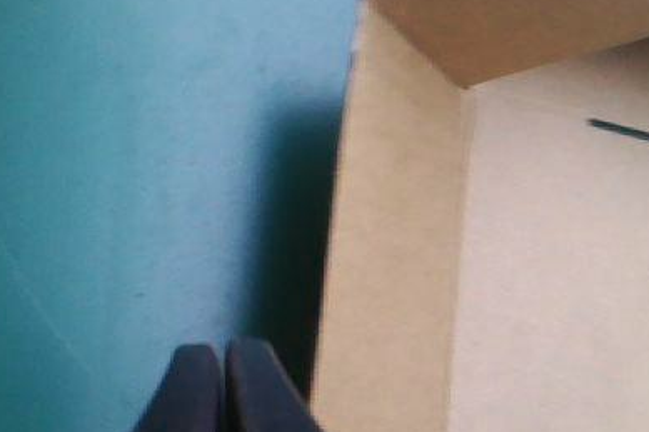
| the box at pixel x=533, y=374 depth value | 0.36 metres |
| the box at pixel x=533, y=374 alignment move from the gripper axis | 0.14 metres right and 0.13 metres down |
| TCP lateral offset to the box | 0.14 metres right |
